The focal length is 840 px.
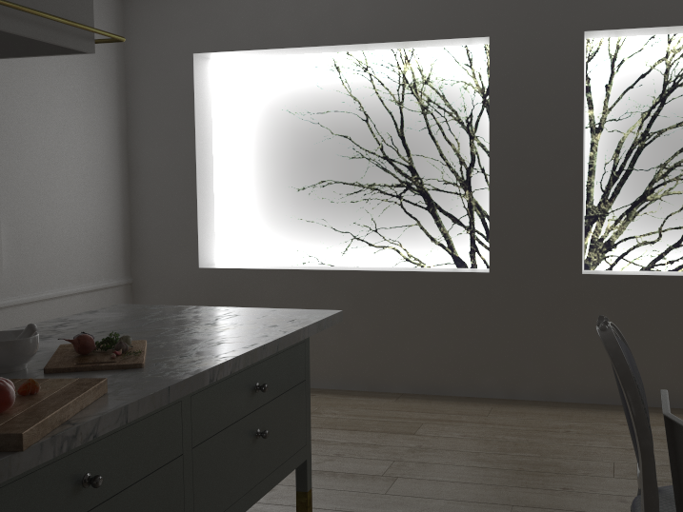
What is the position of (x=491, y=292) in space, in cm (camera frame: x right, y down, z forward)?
(81, 20, 455)

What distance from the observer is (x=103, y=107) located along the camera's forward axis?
195 inches

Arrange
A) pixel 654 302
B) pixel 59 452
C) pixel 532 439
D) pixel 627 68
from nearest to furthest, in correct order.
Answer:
pixel 59 452
pixel 532 439
pixel 654 302
pixel 627 68

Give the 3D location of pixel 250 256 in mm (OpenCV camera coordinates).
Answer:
(-581, 3, 5430)

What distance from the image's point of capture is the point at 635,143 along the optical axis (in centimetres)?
464

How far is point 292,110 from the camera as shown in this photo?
5.27 m

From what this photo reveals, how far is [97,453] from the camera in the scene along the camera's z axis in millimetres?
1728

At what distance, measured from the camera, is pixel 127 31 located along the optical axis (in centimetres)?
512

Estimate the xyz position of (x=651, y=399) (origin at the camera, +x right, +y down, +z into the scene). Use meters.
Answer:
(1.62, 0.75, 4.32)

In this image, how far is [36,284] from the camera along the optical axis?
4412 mm

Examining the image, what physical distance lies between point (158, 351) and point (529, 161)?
2767 mm

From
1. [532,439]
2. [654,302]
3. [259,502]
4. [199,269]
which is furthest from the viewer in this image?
[199,269]

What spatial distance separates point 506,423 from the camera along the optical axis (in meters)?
4.06

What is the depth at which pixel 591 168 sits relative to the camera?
4.72 meters

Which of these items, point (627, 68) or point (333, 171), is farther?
point (333, 171)

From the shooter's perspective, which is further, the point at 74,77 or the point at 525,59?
the point at 74,77

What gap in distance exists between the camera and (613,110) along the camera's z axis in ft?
15.3

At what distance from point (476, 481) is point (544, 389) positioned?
4.47ft

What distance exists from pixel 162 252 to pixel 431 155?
67.6 inches

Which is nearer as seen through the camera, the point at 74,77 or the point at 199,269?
the point at 74,77

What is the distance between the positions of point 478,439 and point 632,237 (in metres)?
1.63

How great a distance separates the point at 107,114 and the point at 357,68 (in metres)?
1.49

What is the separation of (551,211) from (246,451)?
2.57 metres
